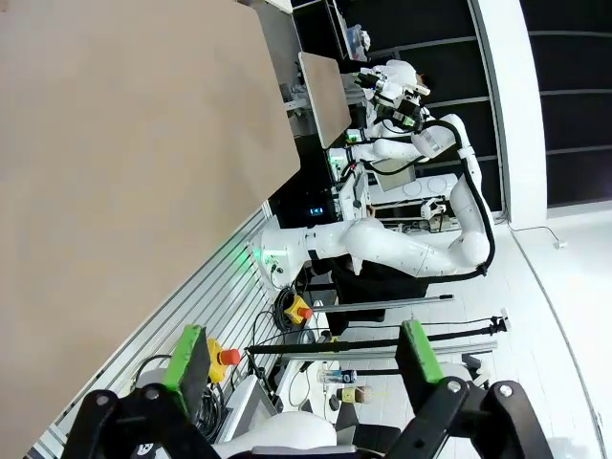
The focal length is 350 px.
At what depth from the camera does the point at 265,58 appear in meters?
1.01

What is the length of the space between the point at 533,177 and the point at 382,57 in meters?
2.50

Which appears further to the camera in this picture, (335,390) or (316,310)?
(335,390)

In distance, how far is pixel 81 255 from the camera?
37.6cm

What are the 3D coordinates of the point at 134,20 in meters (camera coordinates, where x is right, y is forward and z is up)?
(-0.299, 0.474, 0.377)

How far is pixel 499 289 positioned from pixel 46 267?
141.08 inches

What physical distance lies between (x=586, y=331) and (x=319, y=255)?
2.56m

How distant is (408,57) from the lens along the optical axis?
386.7 centimetres

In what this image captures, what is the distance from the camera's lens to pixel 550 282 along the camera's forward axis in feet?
9.23

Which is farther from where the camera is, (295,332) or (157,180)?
(295,332)

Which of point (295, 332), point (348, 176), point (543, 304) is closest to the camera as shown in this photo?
point (295, 332)

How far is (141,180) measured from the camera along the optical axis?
19.48 inches

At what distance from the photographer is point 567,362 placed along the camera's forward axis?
1.94 metres

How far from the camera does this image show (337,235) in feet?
3.48

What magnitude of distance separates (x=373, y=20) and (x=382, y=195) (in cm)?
232.2

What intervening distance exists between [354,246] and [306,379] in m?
0.56

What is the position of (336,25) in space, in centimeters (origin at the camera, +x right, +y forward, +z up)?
(33.6, 324.4, 225.3)

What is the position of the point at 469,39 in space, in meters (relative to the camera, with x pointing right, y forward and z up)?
(2.074, 3.525, 2.458)

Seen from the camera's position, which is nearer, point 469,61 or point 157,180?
point 157,180

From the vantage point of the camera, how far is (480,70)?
12.043 ft

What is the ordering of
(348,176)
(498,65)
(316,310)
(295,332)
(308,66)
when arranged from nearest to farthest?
1. (295,332)
2. (316,310)
3. (308,66)
4. (348,176)
5. (498,65)

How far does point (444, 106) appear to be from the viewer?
403.1 cm

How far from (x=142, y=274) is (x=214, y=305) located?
41.0 cm
